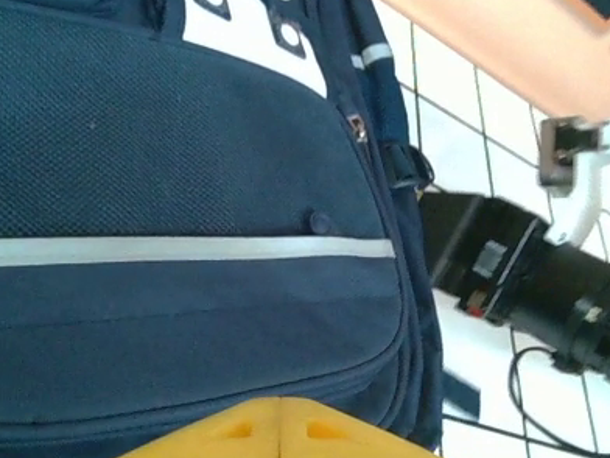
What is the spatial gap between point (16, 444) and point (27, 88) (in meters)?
0.12

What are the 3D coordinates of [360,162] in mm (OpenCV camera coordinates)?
(29, -36, 333)

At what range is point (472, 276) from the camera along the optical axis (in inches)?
13.75

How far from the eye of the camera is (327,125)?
325 millimetres

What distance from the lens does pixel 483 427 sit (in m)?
0.47

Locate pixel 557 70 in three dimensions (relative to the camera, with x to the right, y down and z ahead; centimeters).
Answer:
(30.2, -18.9, 74.2)

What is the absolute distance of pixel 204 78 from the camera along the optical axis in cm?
28.0

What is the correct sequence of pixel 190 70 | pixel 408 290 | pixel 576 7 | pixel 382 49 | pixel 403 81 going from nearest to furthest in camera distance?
1. pixel 190 70
2. pixel 408 290
3. pixel 382 49
4. pixel 403 81
5. pixel 576 7

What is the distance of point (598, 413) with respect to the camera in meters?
0.57

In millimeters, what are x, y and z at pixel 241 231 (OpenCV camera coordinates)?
(-27, 1, 259)

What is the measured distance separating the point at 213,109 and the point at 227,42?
49 mm

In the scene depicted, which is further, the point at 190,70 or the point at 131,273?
the point at 190,70

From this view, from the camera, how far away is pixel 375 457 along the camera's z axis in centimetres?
7.4

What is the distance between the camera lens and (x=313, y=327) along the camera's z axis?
265 mm

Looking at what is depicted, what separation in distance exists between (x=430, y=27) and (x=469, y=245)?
414 mm

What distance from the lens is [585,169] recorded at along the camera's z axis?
34.4 centimetres

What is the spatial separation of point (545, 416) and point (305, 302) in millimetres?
347

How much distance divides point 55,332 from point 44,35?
116 mm

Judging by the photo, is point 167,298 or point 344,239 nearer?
point 167,298

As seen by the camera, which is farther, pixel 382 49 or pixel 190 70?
pixel 382 49

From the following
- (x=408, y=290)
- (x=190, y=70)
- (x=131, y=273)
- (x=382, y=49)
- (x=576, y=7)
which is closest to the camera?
(x=131, y=273)

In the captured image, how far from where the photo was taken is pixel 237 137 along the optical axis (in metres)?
0.28

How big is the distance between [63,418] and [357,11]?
328 mm
